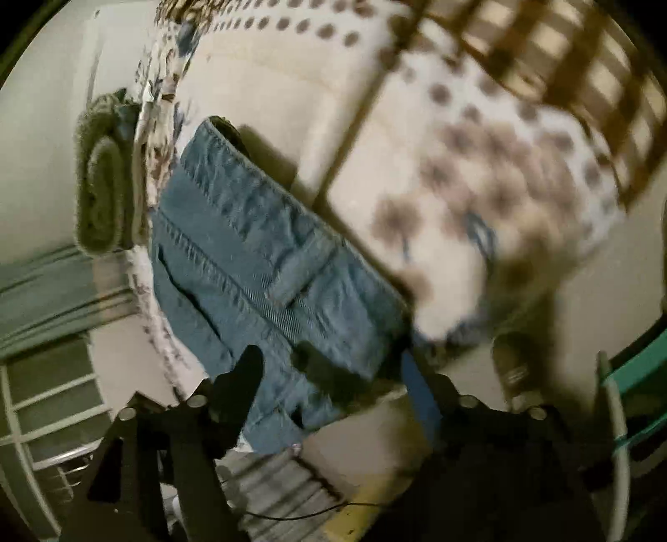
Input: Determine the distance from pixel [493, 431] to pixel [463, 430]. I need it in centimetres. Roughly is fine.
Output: About 1 cm, straight-line.
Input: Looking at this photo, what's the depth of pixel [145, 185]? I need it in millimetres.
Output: I'd say 373 mm.
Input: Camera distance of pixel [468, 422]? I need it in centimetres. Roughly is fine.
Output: Approximately 7 cm.
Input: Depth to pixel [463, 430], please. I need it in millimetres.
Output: That's 66 mm.
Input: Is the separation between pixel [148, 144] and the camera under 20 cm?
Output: No.
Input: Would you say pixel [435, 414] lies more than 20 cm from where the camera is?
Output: No.
